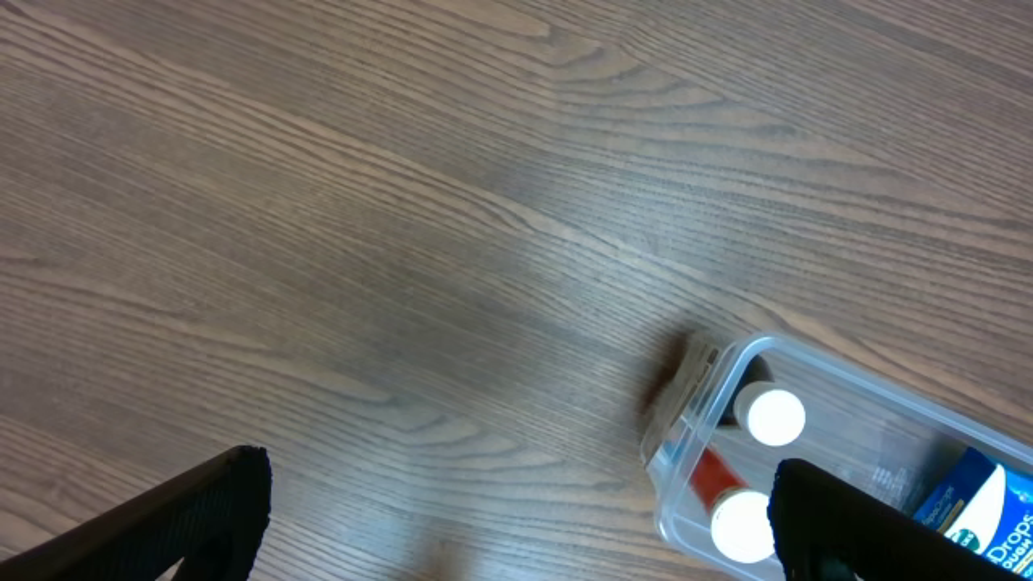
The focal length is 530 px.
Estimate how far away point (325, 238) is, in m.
0.369
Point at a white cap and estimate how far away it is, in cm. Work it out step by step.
Pixel: (769, 409)
Endpoints: (740, 393), (799, 433)
Apparent size = √((799 − 740)² + (433 − 393)²) = 71 px
True size ≈ 3.4 cm
Distance = focal length × true size / apparent size = 530 × 3.4 / 71 = 25.4 cm
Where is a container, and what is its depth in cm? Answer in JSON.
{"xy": [880, 436], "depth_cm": 38.5}
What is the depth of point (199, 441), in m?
0.380
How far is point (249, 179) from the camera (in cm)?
36.5
